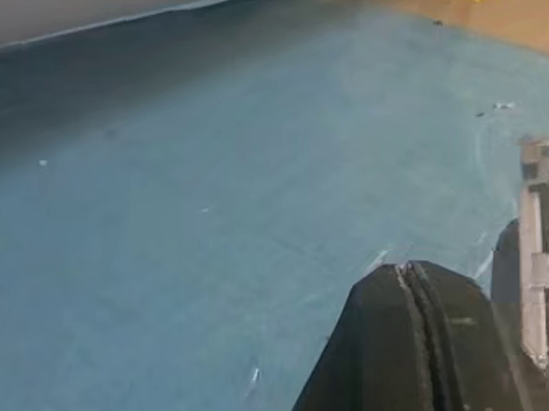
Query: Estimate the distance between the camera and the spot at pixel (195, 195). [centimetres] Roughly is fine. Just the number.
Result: 31
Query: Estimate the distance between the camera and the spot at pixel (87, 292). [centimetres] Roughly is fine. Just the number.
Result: 25
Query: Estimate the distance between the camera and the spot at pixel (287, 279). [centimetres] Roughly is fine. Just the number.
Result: 26
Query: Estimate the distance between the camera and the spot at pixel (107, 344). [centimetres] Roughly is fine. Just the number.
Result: 23
